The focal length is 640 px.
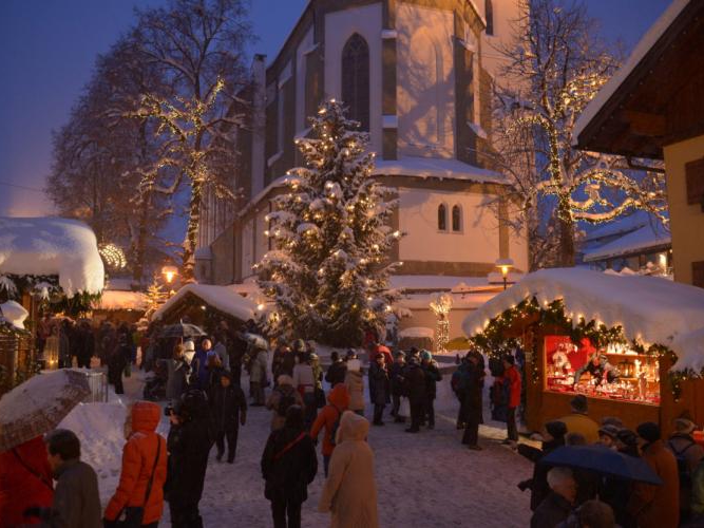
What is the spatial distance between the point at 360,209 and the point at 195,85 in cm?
1542

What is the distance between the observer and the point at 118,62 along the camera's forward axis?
32969mm

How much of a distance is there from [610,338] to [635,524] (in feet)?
17.2

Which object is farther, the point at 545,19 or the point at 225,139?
the point at 225,139

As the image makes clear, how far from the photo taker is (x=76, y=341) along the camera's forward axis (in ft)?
65.1

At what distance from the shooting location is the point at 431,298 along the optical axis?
29.8m

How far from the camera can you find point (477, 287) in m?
26.6

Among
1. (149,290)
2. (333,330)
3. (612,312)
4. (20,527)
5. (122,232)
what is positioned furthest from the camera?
(122,232)

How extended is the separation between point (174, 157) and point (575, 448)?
106 feet

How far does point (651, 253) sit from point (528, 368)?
28216 mm

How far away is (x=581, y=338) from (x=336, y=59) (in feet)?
87.4

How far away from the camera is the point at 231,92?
113 feet

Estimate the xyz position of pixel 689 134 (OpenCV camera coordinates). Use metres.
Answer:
(6.73, -2.58, 12.87)

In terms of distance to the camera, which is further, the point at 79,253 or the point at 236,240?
the point at 236,240

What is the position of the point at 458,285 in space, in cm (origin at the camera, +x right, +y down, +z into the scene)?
(473, 96, 2848)

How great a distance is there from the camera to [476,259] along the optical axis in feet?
110

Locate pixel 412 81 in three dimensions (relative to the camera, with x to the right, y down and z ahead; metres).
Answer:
(3.17, -9.62, 33.87)

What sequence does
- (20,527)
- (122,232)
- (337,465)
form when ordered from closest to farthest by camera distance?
(20,527), (337,465), (122,232)

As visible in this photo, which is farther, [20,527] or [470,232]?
[470,232]

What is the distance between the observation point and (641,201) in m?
22.8

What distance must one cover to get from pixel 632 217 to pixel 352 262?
32.6m

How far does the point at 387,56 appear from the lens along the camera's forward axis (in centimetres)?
3306

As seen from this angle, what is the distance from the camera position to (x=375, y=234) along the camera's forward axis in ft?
75.1
